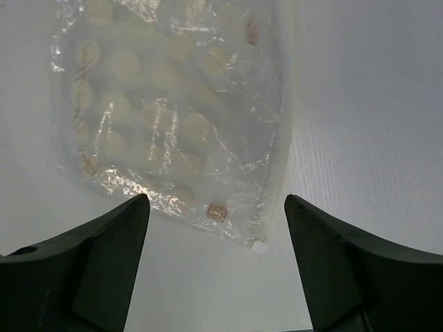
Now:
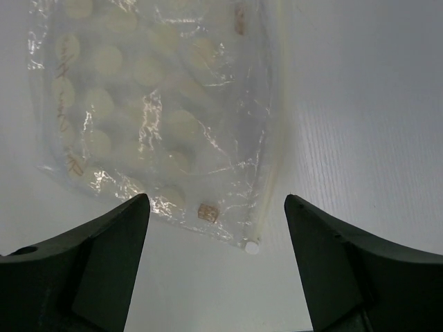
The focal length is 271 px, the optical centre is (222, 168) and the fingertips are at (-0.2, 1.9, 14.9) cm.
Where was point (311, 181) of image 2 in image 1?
[316, 183]
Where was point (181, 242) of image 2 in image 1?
[190, 241]
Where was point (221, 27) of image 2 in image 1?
[235, 37]
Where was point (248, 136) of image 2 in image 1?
[258, 139]
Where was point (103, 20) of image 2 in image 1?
[123, 28]
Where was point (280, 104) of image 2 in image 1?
[289, 110]
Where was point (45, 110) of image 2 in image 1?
[62, 111]
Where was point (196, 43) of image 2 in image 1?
[212, 51]
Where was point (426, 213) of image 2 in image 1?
[423, 214]
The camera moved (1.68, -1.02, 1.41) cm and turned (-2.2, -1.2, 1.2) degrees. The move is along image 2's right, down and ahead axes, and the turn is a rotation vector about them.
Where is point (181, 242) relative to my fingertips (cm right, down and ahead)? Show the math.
Same point in image 1: (190, 241)
Lens distortion: small
Corrected for the turn = (190, 241) rotated by (2.2, 1.2, -1.2) degrees = (197, 230)
Shift in x = 197 - 181 = 16 px
Pixels from centre = 197 - 222 = -25 px
Depth = (focal length * move right - pixels from centre * move ahead) / shift = (271 * 1.68 - (-25) * 1.41) / 16 = (455.28 - (-35.25)) / 16 = 490.53 / 16 = 30.7 cm
Right of the camera = (x - centre x) * depth / focal length = (181 - 222) * 30.7 / 271 = -4.6 cm
Down from the camera = (y - centre y) * depth / focal length = (242 - 168) * 30.7 / 271 = 8.4 cm
From the fingertips = (right, down, depth) - fingertips = (-4.6, 8.4, 30.7) - (-0.2, 1.9, 14.9) = (-4.4, 6.5, 15.8) cm
Between the fingers? no
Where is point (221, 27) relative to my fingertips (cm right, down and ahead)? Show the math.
Same point in image 1: (235, 37)
Lens distortion: small
Corrected for the turn = (235, 37) rotated by (2.2, 1.2, -1.2) degrees = (238, 23)
Shift in x = 238 - 221 = 17 px
Pixels from centre = 238 - 222 = 16 px
Depth = (focal length * move right - pixels from centre * move ahead) / shift = (271 * 1.68 - 16 * 1.41) / 17 = (455.28 - 22.56) / 17 = 432.72 / 17 = 25.5 cm
Right of the camera: about -0.1 cm
Down from the camera: about -13.5 cm
From the fingertips = (right, down, depth) - fingertips = (-0.1, -13.5, 25.5) - (-0.2, 1.9, 14.9) = (0.1, -15.4, 10.6) cm
Between the fingers? no
